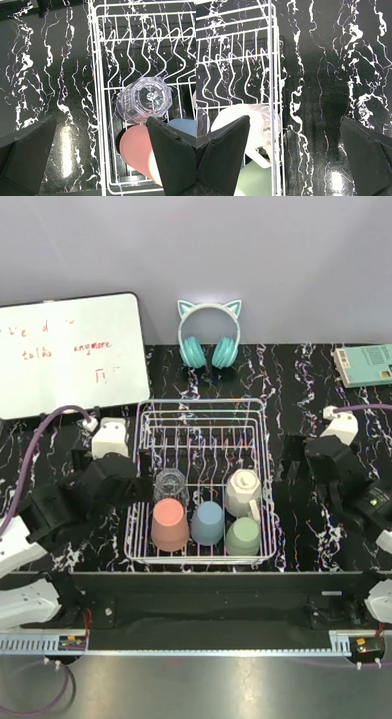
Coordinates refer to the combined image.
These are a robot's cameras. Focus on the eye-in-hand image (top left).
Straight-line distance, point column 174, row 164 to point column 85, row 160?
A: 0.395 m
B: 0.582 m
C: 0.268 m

C

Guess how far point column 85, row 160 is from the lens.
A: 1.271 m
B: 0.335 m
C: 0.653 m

B

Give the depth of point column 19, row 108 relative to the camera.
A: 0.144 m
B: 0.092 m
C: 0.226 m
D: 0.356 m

D

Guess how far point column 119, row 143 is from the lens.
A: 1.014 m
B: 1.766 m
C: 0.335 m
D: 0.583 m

C

